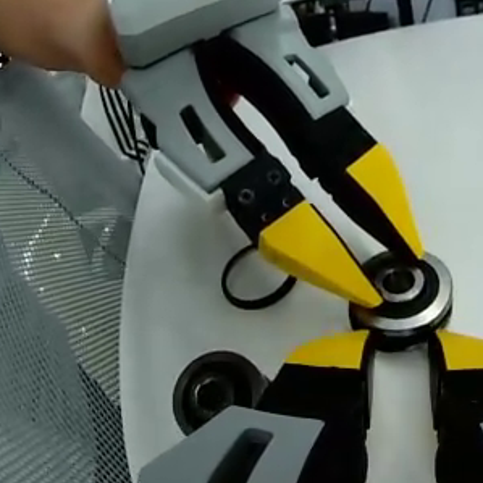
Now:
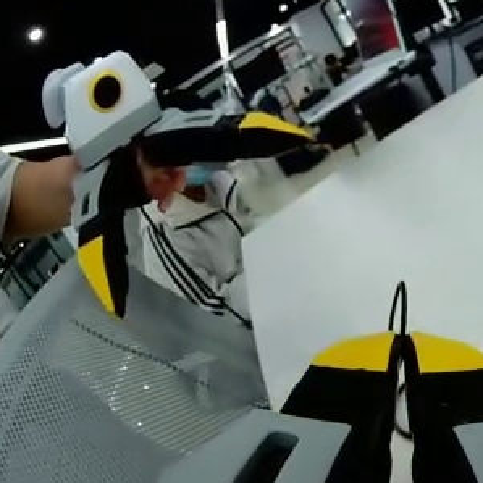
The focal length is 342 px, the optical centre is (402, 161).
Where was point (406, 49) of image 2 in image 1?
out of view
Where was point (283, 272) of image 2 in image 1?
hidden
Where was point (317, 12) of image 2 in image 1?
out of view
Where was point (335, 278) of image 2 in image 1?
hidden
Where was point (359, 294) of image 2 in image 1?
hidden
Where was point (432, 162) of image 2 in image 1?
[371, 70]
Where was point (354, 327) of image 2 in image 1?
hidden
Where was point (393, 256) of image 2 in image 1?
hidden
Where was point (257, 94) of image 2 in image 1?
out of view
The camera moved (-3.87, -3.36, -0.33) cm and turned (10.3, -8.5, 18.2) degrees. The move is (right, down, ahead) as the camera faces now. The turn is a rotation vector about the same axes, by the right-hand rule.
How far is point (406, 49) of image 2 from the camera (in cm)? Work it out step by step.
Same point in image 1: out of view, so can't triangulate
Depth ≈ 66.2 cm
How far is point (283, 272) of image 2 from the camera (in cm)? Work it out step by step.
Same point in image 1: hidden, so can't triangulate
Depth ≈ 36.9 cm
